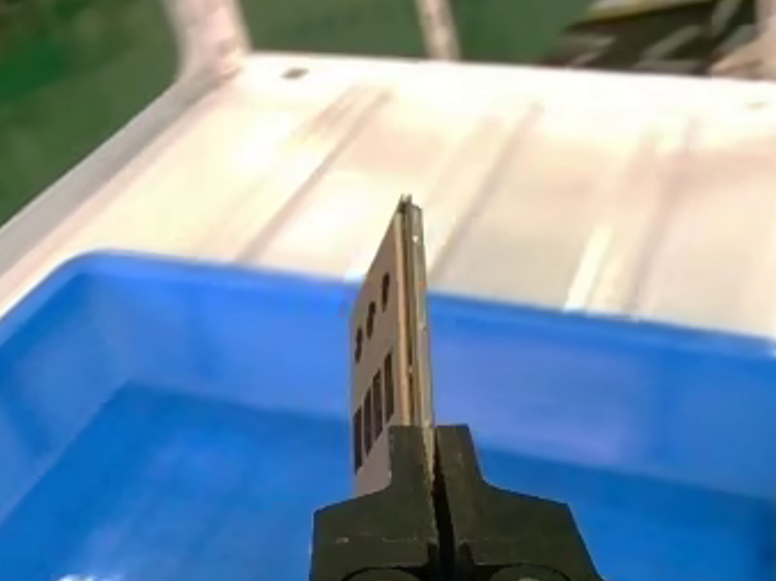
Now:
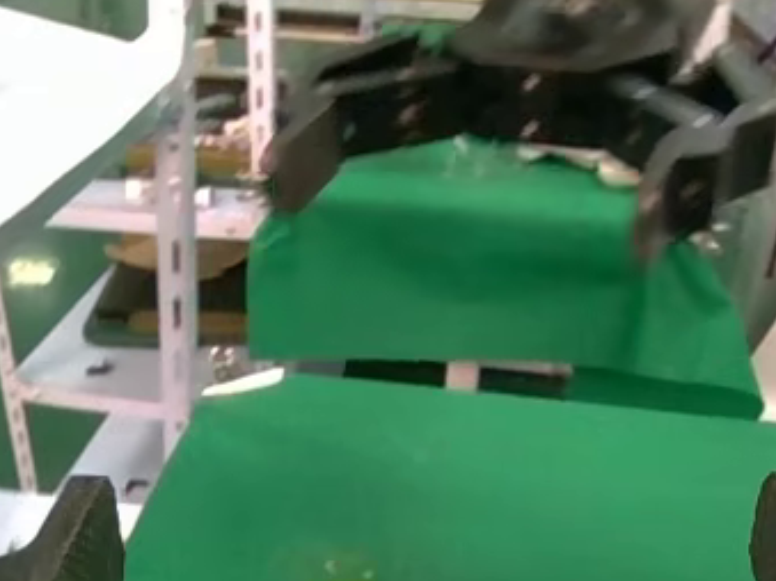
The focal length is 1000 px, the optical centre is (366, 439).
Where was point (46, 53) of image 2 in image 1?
[707, 118]
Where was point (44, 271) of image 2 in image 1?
hidden
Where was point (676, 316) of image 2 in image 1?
out of view
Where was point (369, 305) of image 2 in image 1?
out of view
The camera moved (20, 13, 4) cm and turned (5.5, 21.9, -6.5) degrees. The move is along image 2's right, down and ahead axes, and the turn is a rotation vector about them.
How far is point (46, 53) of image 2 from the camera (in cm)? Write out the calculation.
Same point in image 1: (707, 118)
Lens distortion: small
With the camera's turn undone = (707, 118) rotated by (-5.5, -21.9, 6.5) degrees = (335, 253)
Disparity in x = 335 - 46 = 289 px
Pixels from centre = 335 - 366 = -31 px
Depth = (focal length × move right - pixels from centre × move ahead) / disparity = (1000 × 20 - (-31) × 4) / 289 = (20000 - (-124)) / 289 = 20124 / 289 = 69.6 cm
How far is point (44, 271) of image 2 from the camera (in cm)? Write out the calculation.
Same point in image 1: hidden, so can't triangulate
Estimated depth ≈ 292.6 cm
